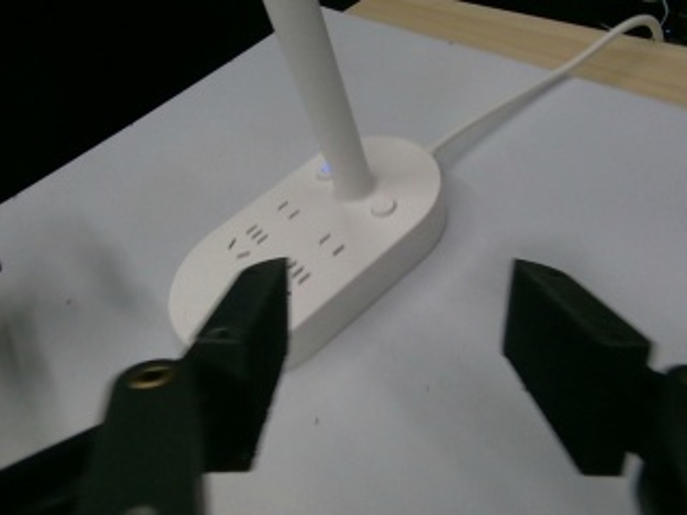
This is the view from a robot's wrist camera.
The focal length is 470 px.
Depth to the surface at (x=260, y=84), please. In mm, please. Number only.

460

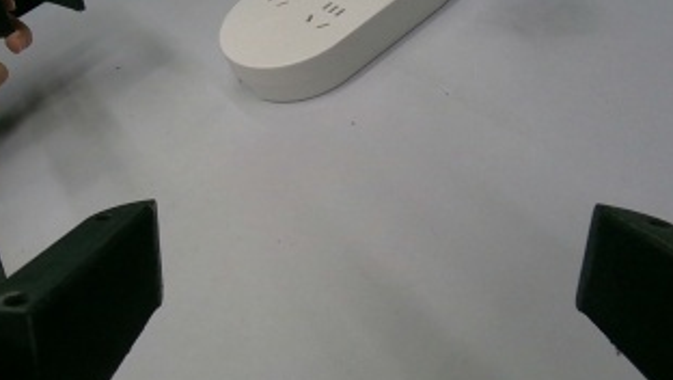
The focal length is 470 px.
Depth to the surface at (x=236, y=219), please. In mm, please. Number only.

256

